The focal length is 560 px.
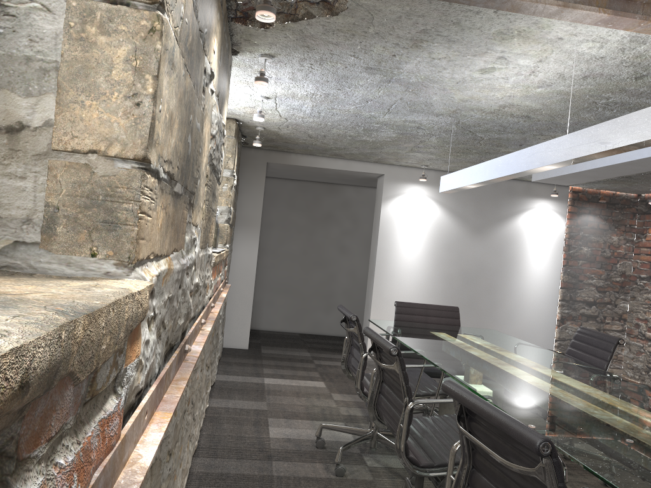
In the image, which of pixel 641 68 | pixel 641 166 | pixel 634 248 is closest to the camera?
pixel 641 68

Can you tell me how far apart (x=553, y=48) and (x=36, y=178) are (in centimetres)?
228

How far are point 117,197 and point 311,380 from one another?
413 centimetres

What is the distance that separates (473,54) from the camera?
8.77 ft

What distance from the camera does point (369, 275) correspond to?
6475 mm

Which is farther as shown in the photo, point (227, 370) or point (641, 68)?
point (227, 370)

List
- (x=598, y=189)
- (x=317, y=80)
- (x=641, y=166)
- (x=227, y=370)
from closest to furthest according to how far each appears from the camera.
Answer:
(x=317, y=80)
(x=641, y=166)
(x=227, y=370)
(x=598, y=189)

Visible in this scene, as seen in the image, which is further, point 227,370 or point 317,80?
point 227,370

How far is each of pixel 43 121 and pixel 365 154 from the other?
488 centimetres

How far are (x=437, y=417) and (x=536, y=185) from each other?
4.57 m

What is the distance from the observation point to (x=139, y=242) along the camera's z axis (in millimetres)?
1017

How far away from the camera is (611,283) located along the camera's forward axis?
18.3ft

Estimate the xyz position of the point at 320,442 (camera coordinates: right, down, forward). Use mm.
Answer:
(-28, 1153, 3272)

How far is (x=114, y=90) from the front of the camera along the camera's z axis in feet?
3.22

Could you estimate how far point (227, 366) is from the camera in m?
5.14

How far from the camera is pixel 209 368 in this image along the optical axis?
11.8ft

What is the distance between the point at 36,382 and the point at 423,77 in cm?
292

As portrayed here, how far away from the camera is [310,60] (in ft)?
9.85

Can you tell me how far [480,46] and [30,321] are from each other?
2.46m

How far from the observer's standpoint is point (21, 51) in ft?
3.17

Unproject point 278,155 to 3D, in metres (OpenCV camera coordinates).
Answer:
(-0.51, -0.95, 6.05)

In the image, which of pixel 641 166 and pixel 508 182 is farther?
pixel 508 182

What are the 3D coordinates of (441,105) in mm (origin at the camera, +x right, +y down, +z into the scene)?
(743, -890, 3611)
